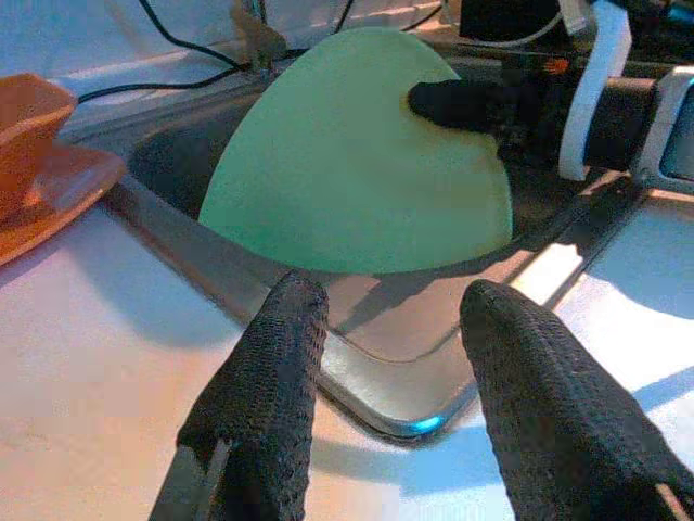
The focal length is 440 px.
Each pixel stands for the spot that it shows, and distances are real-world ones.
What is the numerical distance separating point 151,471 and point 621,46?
0.871ft

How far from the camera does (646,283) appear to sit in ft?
0.65

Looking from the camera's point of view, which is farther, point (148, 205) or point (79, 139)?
point (79, 139)

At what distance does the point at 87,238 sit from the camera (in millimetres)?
248

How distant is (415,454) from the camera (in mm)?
137

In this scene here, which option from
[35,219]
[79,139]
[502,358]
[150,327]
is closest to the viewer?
[502,358]

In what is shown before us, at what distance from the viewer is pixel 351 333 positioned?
17.5 cm

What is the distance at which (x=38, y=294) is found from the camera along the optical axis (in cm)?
20.6

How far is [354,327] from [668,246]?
16.4 centimetres

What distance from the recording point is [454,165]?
0.881ft

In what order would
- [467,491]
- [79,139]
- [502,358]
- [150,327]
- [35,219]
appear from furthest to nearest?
[79,139] > [35,219] > [150,327] > [467,491] > [502,358]

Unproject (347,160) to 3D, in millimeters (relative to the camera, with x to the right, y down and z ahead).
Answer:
(-3, -67, 295)

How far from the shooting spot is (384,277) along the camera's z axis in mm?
206

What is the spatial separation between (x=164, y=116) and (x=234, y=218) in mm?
189

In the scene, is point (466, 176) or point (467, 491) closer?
point (467, 491)

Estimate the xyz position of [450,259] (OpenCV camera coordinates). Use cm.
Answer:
(5.5, -0.1, 24.8)

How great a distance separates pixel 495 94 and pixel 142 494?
0.24 m

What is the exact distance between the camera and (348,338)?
6.82 inches

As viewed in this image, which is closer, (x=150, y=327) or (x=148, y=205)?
(x=150, y=327)

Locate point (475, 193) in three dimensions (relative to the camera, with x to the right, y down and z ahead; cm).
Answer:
(7.2, -3.9, 25.8)

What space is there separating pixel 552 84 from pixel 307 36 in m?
0.47

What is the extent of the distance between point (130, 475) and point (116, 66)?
0.45 metres

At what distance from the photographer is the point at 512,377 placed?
74 millimetres
